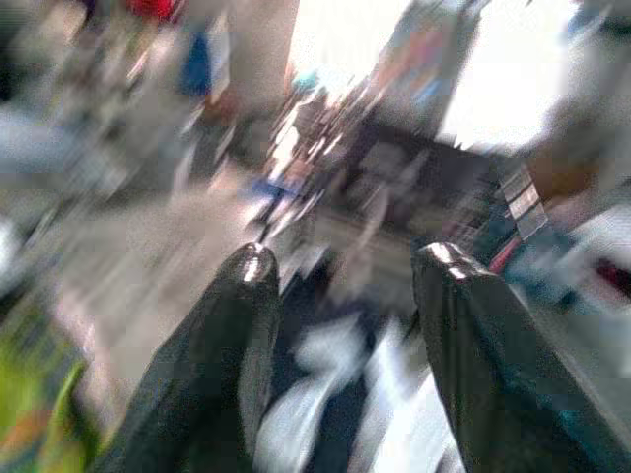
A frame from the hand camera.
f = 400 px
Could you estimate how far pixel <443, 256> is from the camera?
8.9 cm
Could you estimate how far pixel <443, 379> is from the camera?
7.9 cm
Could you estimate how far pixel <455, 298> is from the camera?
7.4 cm
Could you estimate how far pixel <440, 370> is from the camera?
8.1 cm
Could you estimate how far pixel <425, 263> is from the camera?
9.3 cm
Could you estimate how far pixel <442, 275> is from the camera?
8.3 cm
